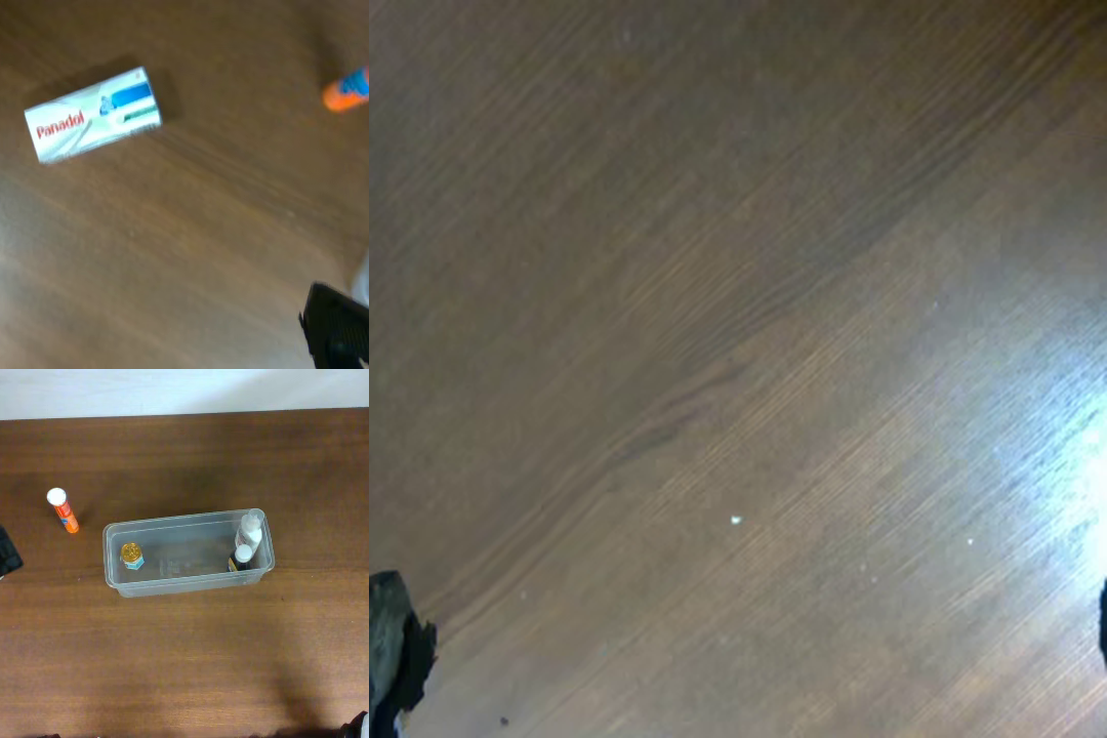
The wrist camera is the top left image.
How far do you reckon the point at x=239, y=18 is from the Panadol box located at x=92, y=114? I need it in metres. My estimate is 0.172 m.
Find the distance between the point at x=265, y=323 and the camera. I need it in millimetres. Looks like 336 mm.
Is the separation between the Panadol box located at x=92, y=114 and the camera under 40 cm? yes
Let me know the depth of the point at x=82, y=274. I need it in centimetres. Roughly 32.8 cm.
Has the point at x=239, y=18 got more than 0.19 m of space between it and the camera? yes
